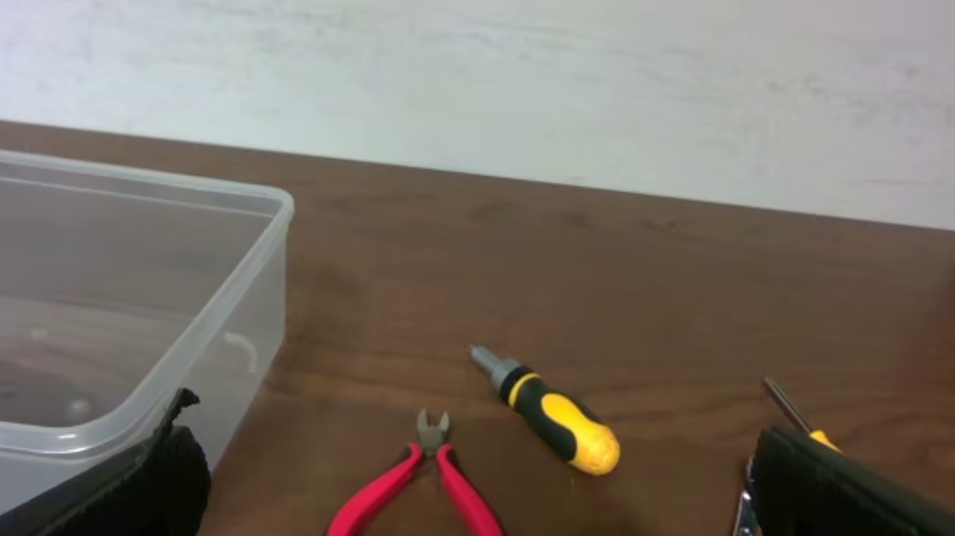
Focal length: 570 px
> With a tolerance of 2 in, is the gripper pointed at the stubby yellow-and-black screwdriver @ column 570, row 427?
no
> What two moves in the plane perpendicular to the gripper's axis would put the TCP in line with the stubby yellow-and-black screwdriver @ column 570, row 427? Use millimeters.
49 mm right, then 127 mm down
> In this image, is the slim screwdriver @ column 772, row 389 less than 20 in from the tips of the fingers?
yes
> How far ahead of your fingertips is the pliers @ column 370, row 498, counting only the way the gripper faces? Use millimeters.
128 mm
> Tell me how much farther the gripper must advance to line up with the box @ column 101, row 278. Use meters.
0.236 m
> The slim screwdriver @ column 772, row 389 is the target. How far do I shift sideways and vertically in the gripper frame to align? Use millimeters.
197 mm right, then 160 mm down
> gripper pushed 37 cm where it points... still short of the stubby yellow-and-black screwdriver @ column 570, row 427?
no
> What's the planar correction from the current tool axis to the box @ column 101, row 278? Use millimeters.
228 mm left, then 80 mm down
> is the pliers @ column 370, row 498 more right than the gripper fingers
no
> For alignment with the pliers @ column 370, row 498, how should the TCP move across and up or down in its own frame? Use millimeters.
50 mm left, then 142 mm down
